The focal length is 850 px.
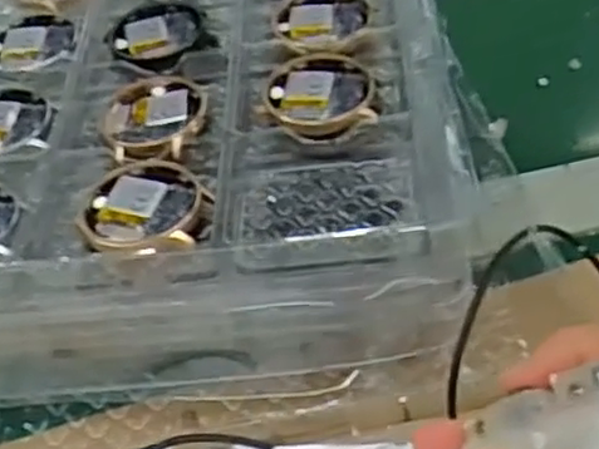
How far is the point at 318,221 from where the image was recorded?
0.986ft

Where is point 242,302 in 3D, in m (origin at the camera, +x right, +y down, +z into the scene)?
(-0.020, 0.027, 0.296)

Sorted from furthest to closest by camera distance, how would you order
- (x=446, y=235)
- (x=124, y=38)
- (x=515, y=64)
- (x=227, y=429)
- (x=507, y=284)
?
(x=515, y=64)
(x=124, y=38)
(x=507, y=284)
(x=227, y=429)
(x=446, y=235)

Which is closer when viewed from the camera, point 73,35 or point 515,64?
point 73,35

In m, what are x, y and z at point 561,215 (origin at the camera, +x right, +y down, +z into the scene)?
(0.116, -0.004, 0.376)

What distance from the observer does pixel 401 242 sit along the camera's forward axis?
285 mm

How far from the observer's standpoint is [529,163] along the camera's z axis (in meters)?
0.404

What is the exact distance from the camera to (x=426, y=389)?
1.037ft

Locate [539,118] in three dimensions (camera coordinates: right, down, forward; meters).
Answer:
(0.120, -0.053, 0.426)

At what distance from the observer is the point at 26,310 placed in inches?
11.63

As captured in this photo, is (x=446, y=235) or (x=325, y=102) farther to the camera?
(x=325, y=102)

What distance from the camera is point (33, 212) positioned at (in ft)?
1.024

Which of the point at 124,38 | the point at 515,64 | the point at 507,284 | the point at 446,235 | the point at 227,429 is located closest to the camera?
the point at 446,235

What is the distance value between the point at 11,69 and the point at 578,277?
261 mm

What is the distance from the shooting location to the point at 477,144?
38.3 cm

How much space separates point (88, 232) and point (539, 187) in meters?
0.207

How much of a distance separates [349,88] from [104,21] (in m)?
0.127

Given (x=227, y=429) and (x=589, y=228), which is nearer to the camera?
(x=227, y=429)

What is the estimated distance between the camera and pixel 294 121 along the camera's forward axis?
0.333m

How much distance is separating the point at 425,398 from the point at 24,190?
170mm

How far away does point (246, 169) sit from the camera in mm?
322

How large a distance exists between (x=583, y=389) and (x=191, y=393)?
0.527 feet

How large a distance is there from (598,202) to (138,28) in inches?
8.78
